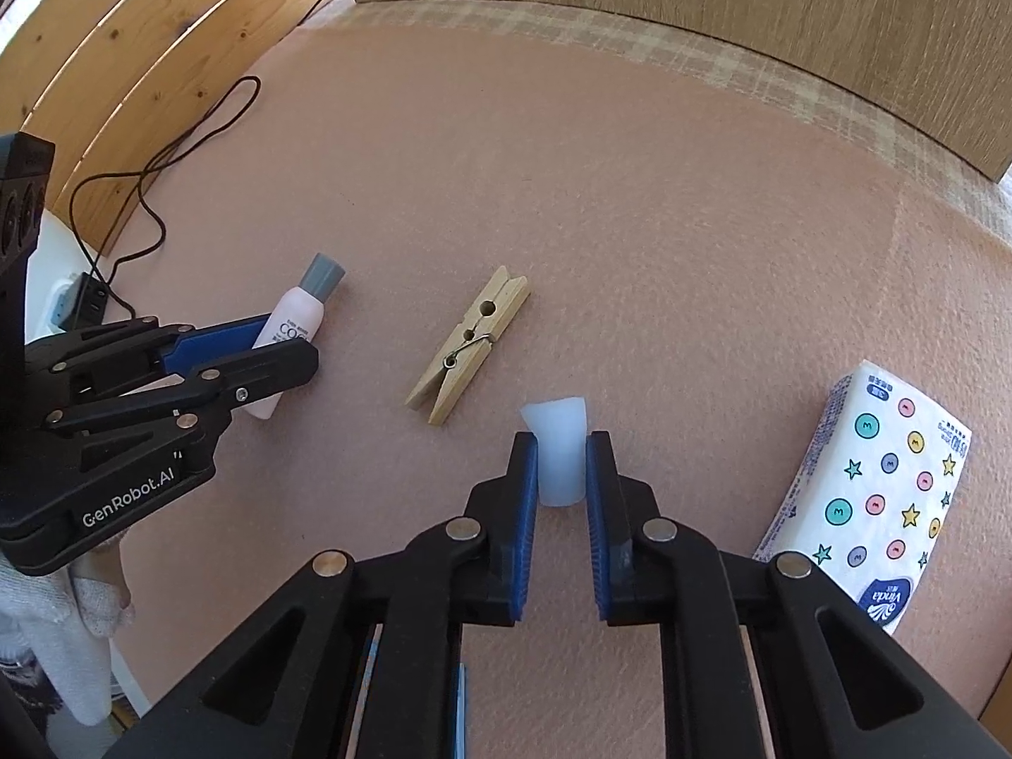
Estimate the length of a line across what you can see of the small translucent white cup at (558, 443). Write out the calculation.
Real size ≈ 3.1 cm
Endpoints: (552, 401), (568, 506)
Size in the image = √((568 - 552)² + (506 - 401)²) = 106 px
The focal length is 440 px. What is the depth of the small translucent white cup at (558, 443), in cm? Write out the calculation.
Depth = focal length · real size / size in the image = 440 · 3.1 / 106 = 12.9 cm
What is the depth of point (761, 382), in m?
0.134
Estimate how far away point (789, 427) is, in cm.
12.7
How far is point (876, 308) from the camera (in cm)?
13.5
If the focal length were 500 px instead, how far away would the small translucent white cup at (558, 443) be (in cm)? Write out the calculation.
Depth = focal length · real size / size in the image = 500 · 3.1 / 106 = 14.6 cm
